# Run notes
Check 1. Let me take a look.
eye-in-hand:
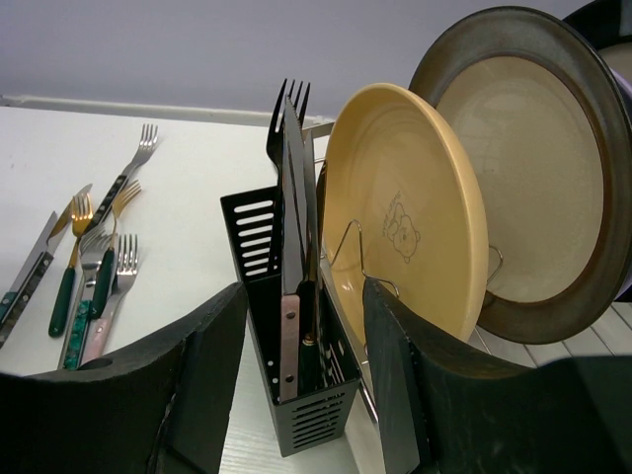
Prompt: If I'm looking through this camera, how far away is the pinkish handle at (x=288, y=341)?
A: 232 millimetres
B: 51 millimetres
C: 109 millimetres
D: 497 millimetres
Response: A

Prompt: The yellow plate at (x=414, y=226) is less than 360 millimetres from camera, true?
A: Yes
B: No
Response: A

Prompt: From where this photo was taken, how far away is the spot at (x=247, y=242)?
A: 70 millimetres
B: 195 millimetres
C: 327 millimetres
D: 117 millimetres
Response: C

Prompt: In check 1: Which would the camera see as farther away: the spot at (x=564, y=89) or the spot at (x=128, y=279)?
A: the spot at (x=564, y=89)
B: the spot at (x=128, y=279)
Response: B

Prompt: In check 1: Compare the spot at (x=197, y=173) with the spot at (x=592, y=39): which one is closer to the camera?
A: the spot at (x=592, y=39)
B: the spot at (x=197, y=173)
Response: A

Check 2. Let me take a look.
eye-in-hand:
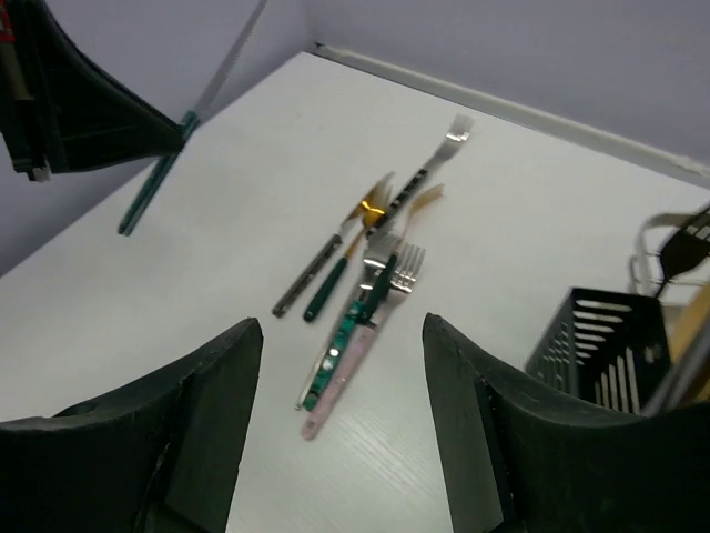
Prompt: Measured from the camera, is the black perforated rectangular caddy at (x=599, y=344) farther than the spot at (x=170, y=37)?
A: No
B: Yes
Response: A

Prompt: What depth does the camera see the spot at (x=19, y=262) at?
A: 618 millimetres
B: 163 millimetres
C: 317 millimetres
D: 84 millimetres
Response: A

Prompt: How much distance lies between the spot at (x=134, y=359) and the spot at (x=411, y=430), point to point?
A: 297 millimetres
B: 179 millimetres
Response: A

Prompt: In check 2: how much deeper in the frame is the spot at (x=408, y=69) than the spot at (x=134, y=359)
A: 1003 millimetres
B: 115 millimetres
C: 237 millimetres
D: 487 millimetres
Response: C

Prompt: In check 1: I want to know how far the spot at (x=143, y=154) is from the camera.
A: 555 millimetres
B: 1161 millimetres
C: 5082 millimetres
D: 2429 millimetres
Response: A

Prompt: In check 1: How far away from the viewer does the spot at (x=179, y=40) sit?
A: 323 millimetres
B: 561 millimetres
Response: B

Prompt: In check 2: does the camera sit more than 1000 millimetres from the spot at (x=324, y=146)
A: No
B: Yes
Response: A

